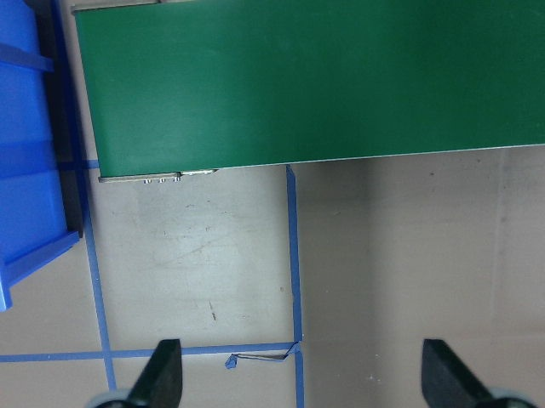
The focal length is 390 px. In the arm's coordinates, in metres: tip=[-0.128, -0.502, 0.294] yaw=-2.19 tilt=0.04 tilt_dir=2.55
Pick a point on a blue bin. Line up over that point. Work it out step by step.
Blue bin: pixel (35, 235)
Spot straight below the gripper: (286, 216)
Gap right in the picture ≈ -0.255 m
Gap up in the picture ≈ -0.002 m
Picture right, in the arm's axes = (cos(yaw), sin(yaw)) = (cos(-2.19), sin(-2.19)) = (-0.580, -0.814)
Picture up, in the arm's axes = (-sin(yaw), cos(yaw)) = (0.814, -0.580)
Move = gap right × picture right + gap up × picture up = -0.255 × (-0.580, -0.814) + (-0.002) × (0.814, -0.580) = (0.146, 0.209) m
New position = tip + move = (-0.128, -0.502) + (0.146, 0.209) = (0.018, -0.293) m
Length of the move = √(0.146² + 0.209²) = 0.255 m
Lined up to begin with (within 0.02 m)? 0.255 ≥ 0.02, so no
